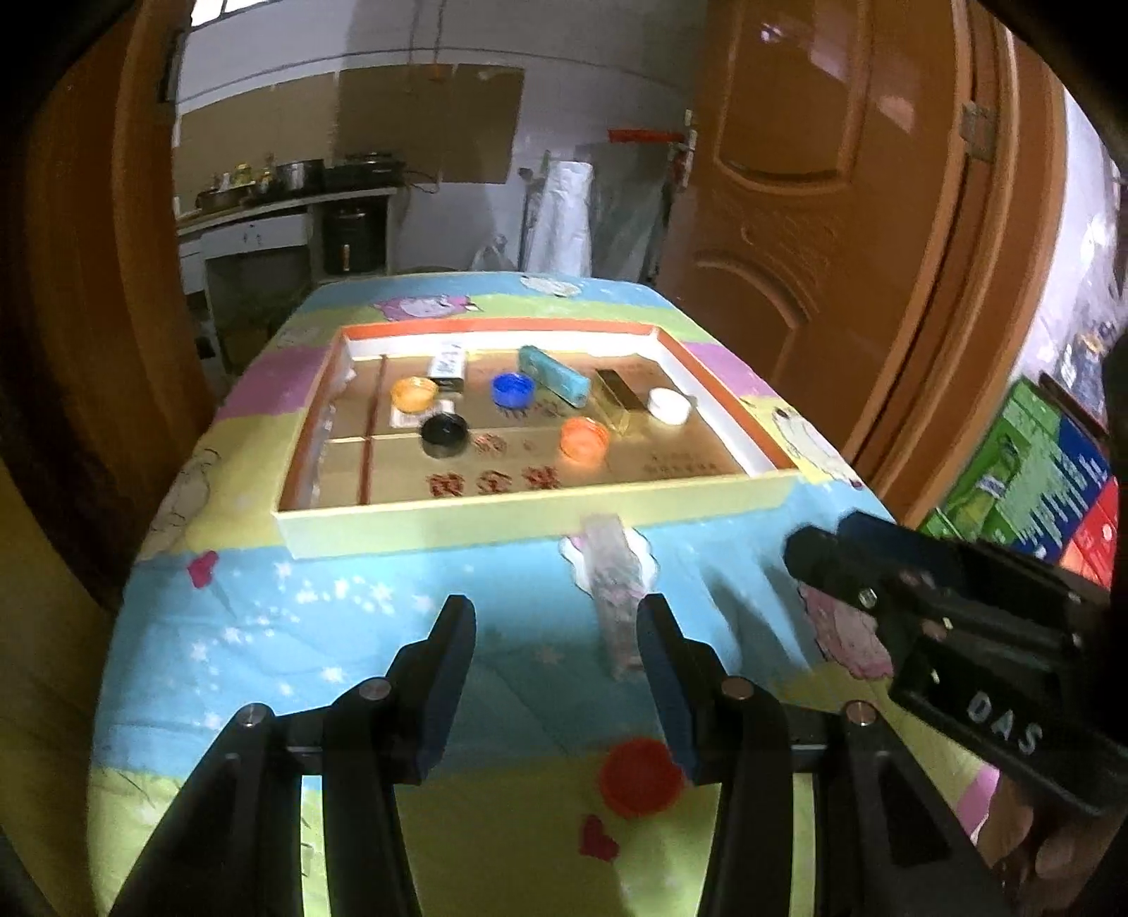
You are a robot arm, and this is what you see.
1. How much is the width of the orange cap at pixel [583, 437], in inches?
Just about 1.2 inches.
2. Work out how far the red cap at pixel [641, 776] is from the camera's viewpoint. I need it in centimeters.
The depth is 12.9 centimeters.
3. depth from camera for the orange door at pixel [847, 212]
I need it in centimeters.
Roughly 47.1 centimeters from the viewpoint.
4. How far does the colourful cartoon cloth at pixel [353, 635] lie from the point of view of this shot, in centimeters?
About 16.5 centimeters from the camera.
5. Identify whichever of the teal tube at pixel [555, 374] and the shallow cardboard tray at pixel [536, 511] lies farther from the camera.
It would be the teal tube.
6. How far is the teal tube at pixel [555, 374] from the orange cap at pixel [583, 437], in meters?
I'd say 0.065 meters.
